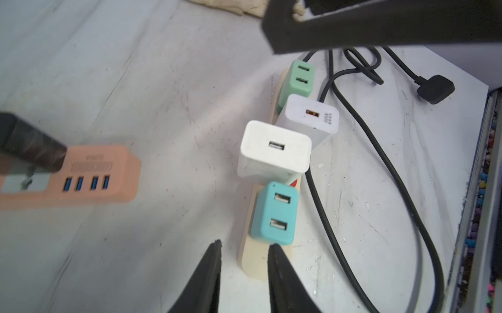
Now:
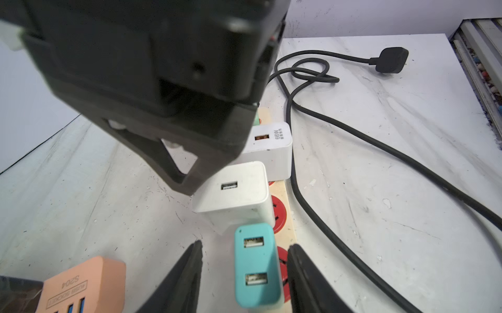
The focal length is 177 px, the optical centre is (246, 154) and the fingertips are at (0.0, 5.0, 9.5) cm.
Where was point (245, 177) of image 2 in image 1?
[292, 145]
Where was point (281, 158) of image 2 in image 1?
[318, 139]
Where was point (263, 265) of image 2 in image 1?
[285, 217]
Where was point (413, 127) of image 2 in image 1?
[416, 159]
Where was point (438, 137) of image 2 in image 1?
[429, 175]
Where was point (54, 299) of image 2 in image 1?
[79, 166]
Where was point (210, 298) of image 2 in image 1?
[211, 216]
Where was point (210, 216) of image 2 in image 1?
[250, 163]
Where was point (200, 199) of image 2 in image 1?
[248, 144]
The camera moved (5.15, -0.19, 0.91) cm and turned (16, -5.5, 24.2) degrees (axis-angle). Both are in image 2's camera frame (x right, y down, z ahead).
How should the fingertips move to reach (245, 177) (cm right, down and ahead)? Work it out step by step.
Same point in image 1: (292, 145)
Lens distortion: small
Corrected for the turn = (292, 145) rotated by (-16, 5.5, -24.2) degrees = (313, 171)
Parallax in x = 313 - 245 = 68 px
Pixels from centre = 313 - 246 = 67 px
Depth = (focal length · move right - pixels from centre · move ahead) / parallax = (177 · 5.15 - 67 · 0.91) / 68 = (911.55 - 60.97) / 68 = 850.58 / 68 = 12.5 cm
Right of the camera = (x - centre x) · depth / focal length = (245 - 246) · 12.5 / 177 = -0.1 cm
Down from the camera = (y - centre y) · depth / focal length = (177 - 154) · 12.5 / 177 = 1.6 cm
From the fingertips = (right, down, depth) - fingertips = (-0.1, 1.6, 12.5) - (0.0, 5.0, 9.5) = (-0.1, -3.4, 3.0) cm
If I closed now, would that point be between the fingertips? no
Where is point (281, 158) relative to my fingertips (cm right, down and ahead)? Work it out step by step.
Same point in image 1: (318, 139)
Lens distortion: small
Corrected for the turn = (318, 139) rotated by (-16, 5.5, -24.2) degrees = (335, 155)
Parallax in x = 335 - 281 = 54 px
Pixels from centre = 335 - 246 = 89 px
Depth = (focal length · move right - pixels from centre · move ahead) / parallax = (177 · 5.15 - 89 · 0.91) / 54 = (911.55 - 80.99) / 54 = 830.56 / 54 = 15.4 cm
Right of the camera = (x - centre x) · depth / focal length = (281 - 246) · 15.4 / 177 = 3.0 cm
Down from the camera = (y - centre y) · depth / focal length = (158 - 154) · 15.4 / 177 = 0.3 cm
From the fingertips = (right, down, depth) - fingertips = (3.0, 0.3, 15.4) - (0.0, 5.0, 9.5) = (3.0, -4.7, 5.9) cm
If I closed now, would that point be between the fingertips? no
